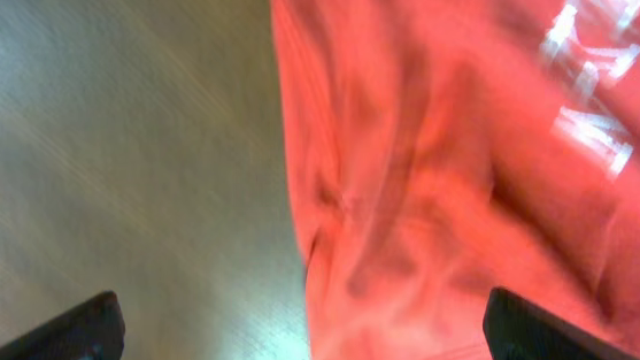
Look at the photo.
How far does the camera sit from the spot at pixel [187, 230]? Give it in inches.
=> around 8.3 inches
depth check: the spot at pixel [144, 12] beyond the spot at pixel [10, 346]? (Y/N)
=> Y
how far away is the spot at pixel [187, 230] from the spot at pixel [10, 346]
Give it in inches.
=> around 5.8 inches
